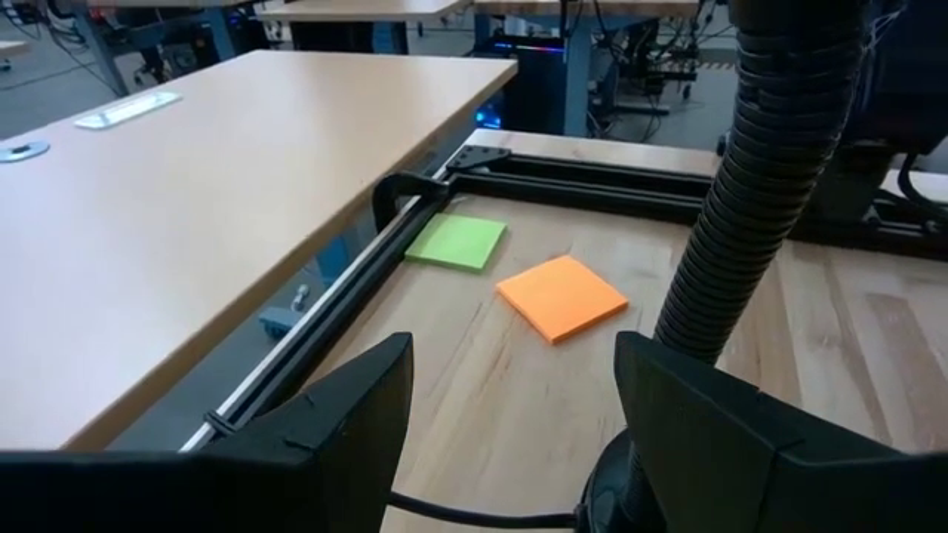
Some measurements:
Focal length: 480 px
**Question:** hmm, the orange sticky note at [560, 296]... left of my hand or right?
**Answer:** right

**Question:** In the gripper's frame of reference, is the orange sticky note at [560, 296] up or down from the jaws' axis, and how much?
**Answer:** down by 0.095 m

